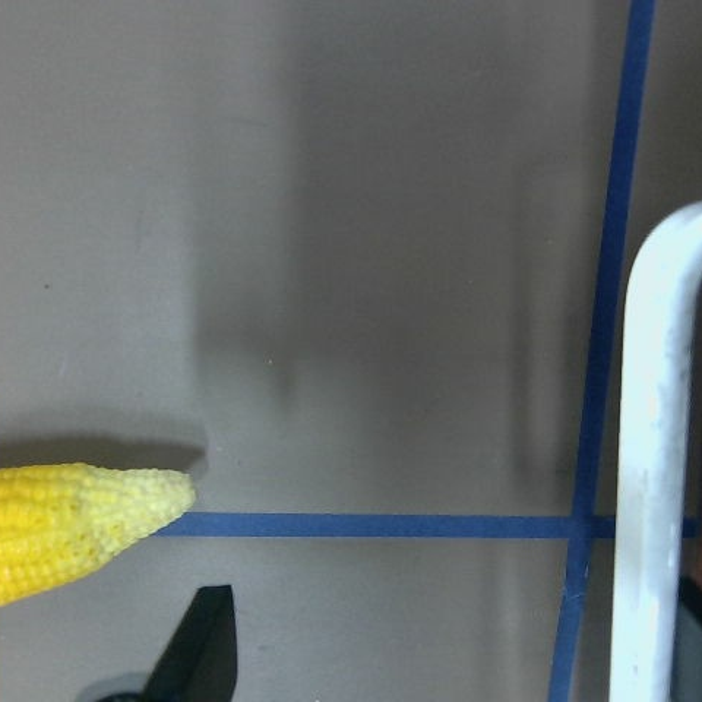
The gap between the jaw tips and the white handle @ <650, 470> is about 58 millimeters.
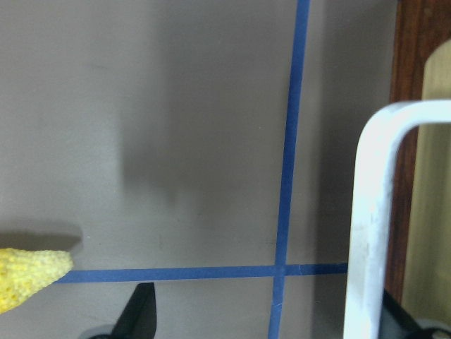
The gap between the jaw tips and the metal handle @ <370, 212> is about 68 millimeters.
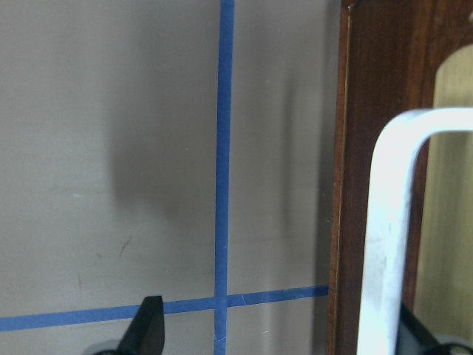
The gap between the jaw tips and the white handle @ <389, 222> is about 67 millimeters.
